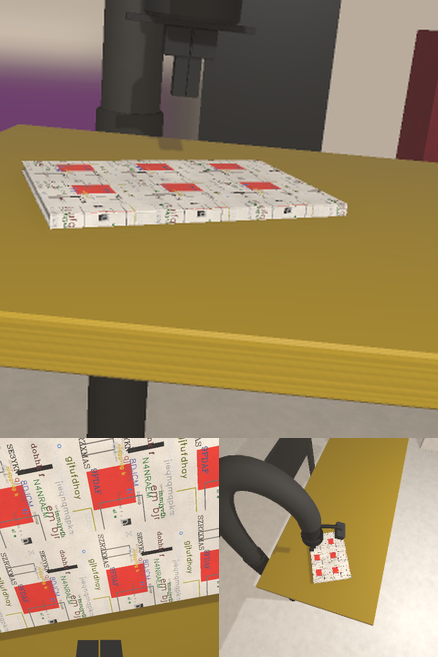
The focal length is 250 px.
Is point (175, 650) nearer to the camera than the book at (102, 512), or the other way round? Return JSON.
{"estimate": "book at (102, 512)"}
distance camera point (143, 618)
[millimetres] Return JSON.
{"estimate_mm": 219}
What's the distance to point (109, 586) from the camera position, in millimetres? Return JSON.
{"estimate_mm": 194}
